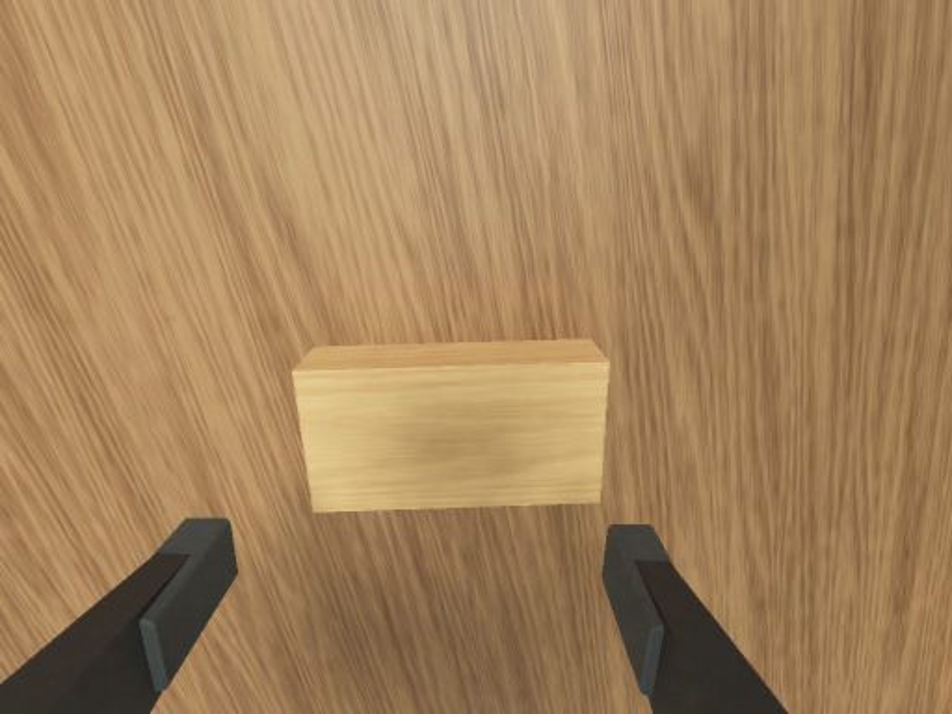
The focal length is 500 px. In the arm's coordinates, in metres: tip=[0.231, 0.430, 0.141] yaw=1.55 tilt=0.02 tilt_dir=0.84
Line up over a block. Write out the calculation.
Block: pixel (452, 424)
Where the gripper would land: (436, 418)
Gap right in the image ~ 0.006 m
Gap up in the image ~ -0.002 m
Image right, in the arm's axes = (cos(yaw), sin(yaw)) = (cos(1.55), sin(1.55)) = (0.021, 1.000)
Image up, in the arm's axes = (-sin(yaw), cos(yaw)) = (-1.000, 0.021)
Move = gap right * image right + gap up * image up = 0.006 * (0.021, 1.000) + (-0.002) * (-1.000, 0.021) = (0.002, 0.006) m
New position = tip + move = (0.231, 0.430) + (0.002, 0.006) = (0.233, 0.436) m
Length of the move = sqrt(0.002**2 + 0.006**2) = 0.006 m
Lined up before the move (within 0.02 m)? 0.006 < 0.02, so yes
